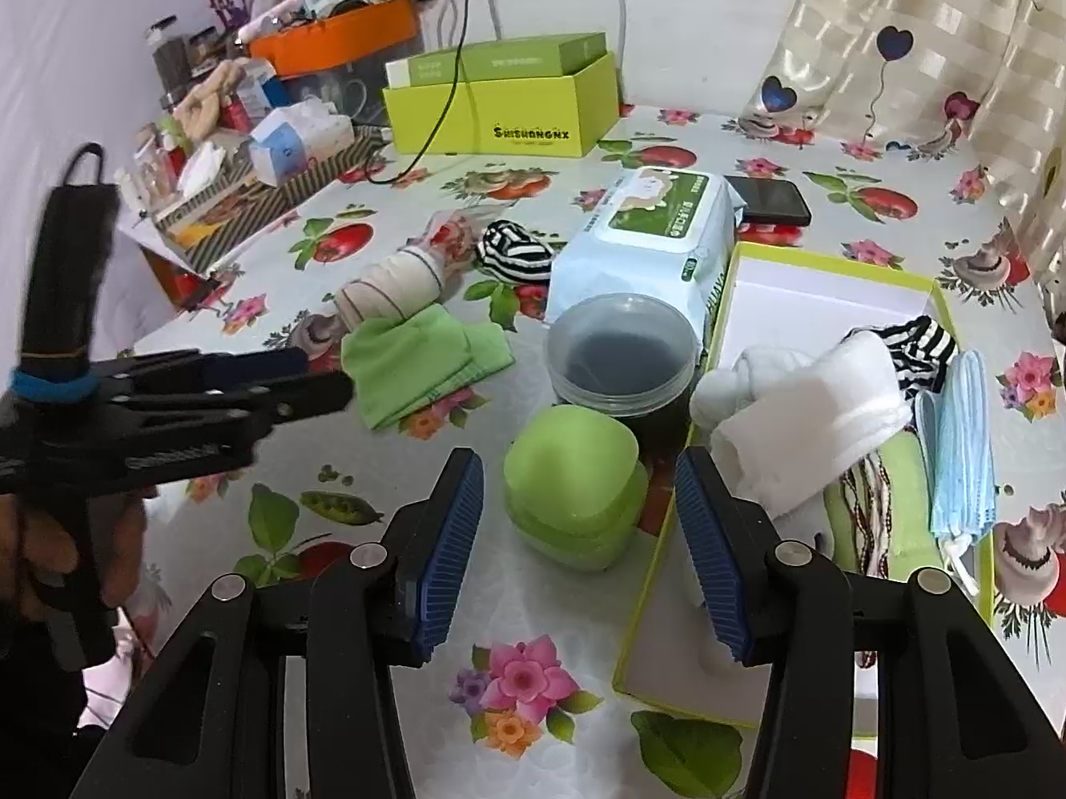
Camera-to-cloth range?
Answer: approximately 30.3 cm
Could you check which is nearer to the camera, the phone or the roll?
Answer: the roll
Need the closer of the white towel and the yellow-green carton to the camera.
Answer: the white towel
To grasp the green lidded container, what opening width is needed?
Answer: approximately 5.8 cm
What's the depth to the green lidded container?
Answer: approximately 17.3 cm
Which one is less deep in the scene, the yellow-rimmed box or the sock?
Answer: the yellow-rimmed box
